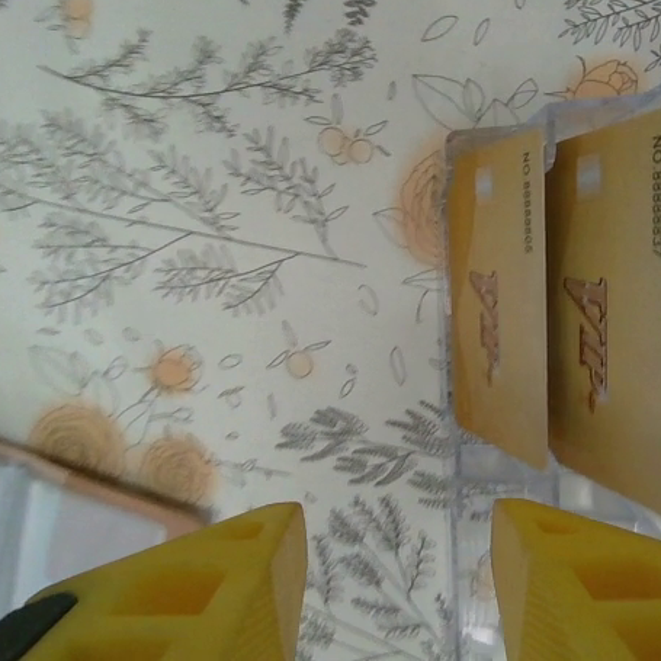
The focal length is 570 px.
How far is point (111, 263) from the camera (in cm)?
20.7
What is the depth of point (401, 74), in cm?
18.5
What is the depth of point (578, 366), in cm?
14.2
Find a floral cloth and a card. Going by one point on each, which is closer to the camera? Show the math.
Floral cloth: at (182, 159), depth ≈ 19.9 cm
Card: at (615, 180), depth ≈ 12.6 cm
Depths: 12.6 < 19.9
Answer: card
